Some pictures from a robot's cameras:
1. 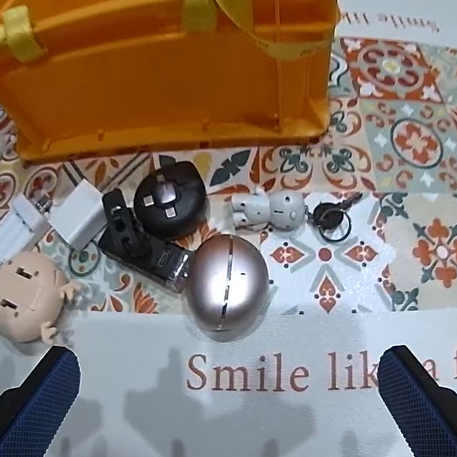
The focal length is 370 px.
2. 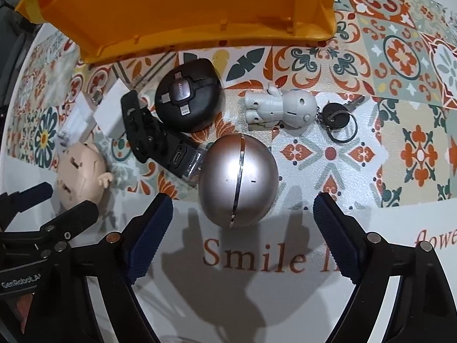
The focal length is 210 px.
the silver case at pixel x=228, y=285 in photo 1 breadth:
5 cm
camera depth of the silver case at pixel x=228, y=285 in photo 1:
22 cm
